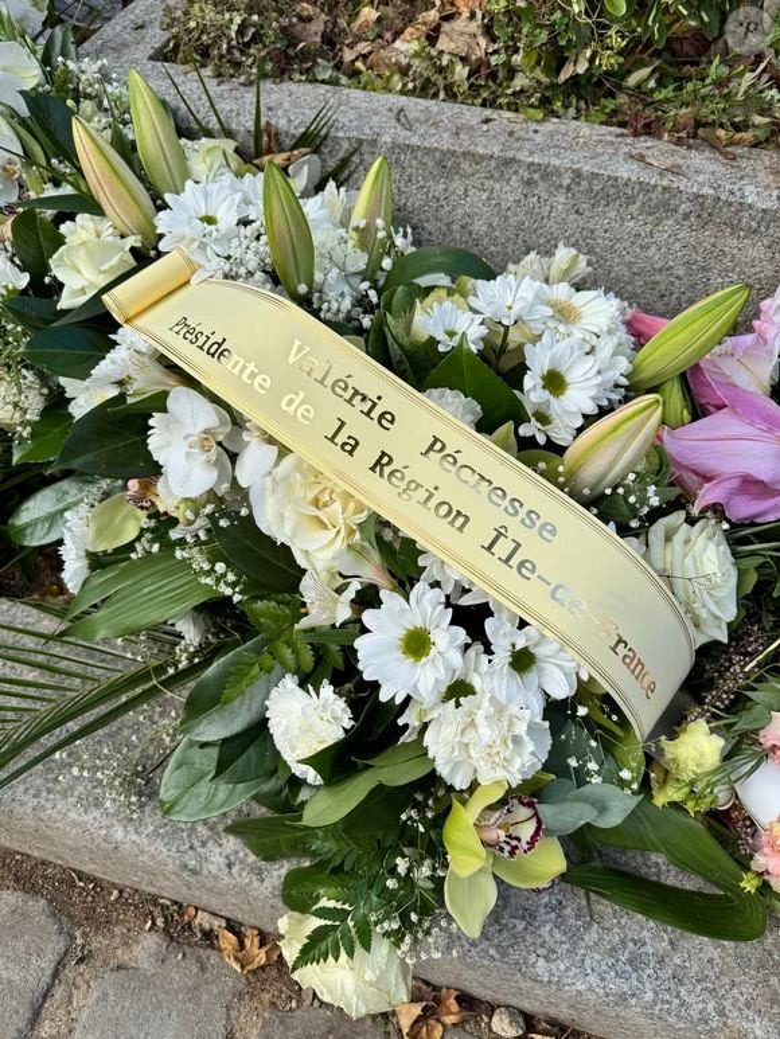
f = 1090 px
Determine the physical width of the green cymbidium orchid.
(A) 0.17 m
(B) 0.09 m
(B)
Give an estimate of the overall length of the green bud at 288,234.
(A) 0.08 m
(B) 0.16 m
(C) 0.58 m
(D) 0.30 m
(A)
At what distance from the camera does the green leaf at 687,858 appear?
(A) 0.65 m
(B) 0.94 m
(A)
